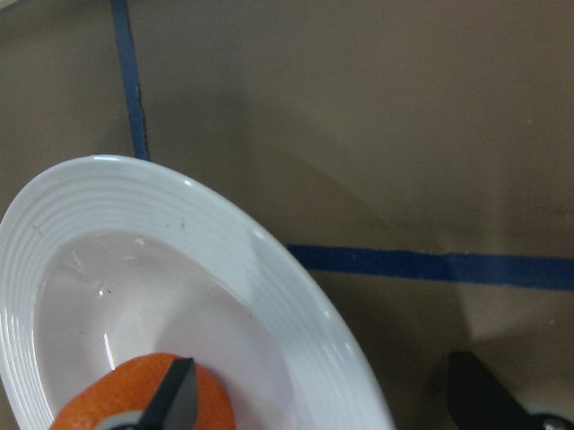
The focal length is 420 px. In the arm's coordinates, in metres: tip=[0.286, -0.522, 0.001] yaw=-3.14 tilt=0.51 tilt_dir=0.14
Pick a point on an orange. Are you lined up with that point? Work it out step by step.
Orange: at (126, 390)
Spot straight below the gripper: (319, 364)
Gap right in the picture ≈ -0.062 m
Gap up in the picture ≈ -0.007 m
Picture right, in the arm's axes = (cos(yaw), sin(yaw)) = (cos(-3.14), sin(-3.14)) = (-1.000, -0.002)
Picture up, in the arm's axes = (-sin(yaw), cos(yaw)) = (0.002, -1.000)
Move = gap right × picture right + gap up × picture up = -0.062 × (-1.000, -0.002) + (-0.007) × (0.002, -1.000) = (0.062, 0.007) m
Goal = tip + move = (0.286, -0.522) + (0.062, 0.007) = (0.348, -0.515) m
Length of the move = √(0.062² + 0.007²) = 0.062 m
Lined up (within 0.02 m)? 0.062 ≥ 0.02, so no
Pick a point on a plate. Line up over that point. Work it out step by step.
Plate: at (128, 262)
Spot straight below the gripper: (319, 364)
Gap right in the picture ≈ -0.087 m
Gap up in the picture ≈ 0.033 m
Picture right, in the arm's axes = (cos(yaw), sin(yaw)) = (cos(-3.14), sin(-3.14)) = (-1.000, -0.002)
Picture up, in the arm's axes = (-sin(yaw), cos(yaw)) = (0.002, -1.000)
Move = gap right × picture right + gap up × picture up = -0.087 × (-1.000, -0.002) + 0.033 × (0.002, -1.000) = (0.087, -0.033) m
Goal = tip + move = (0.286, -0.522) + (0.087, -0.033) = (0.373, -0.555) m
Length of the move = √(0.087² + (-0.033)²) = 0.093 m
Lined up already (within 0.02 m)? 0.093 ≥ 0.02, so no
